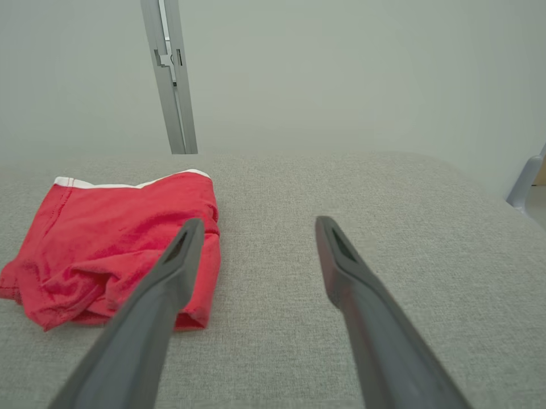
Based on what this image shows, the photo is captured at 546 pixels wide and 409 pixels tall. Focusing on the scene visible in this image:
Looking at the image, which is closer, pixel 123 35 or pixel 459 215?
pixel 459 215

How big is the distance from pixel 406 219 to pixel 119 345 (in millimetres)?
318

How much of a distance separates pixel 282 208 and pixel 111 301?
19.8cm

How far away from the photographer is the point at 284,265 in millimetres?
252

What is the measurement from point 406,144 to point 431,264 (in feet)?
1.998

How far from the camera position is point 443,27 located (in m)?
0.640

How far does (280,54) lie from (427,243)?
0.546m

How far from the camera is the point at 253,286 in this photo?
0.232 metres

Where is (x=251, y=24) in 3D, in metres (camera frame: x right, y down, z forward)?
(-0.047, -0.400, 0.612)

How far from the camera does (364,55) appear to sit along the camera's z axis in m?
0.662

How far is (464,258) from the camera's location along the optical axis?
276mm

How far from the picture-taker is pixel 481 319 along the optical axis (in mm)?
221

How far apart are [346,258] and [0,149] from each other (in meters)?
1.050

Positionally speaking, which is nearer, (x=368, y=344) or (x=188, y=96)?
(x=368, y=344)

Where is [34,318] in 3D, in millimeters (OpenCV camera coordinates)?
(-159, 77, 171)

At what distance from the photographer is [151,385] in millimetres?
62

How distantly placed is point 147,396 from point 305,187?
0.319m

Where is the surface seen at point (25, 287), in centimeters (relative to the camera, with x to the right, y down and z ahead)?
(-17.3, 5.8, 17.9)

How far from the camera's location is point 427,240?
293 mm

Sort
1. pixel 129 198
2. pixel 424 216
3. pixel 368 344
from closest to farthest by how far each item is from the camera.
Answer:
pixel 368 344 < pixel 129 198 < pixel 424 216

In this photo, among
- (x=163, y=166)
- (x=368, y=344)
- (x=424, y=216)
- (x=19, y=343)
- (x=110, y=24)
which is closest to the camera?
(x=368, y=344)

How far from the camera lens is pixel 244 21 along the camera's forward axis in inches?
23.93

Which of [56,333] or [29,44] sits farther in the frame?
[29,44]
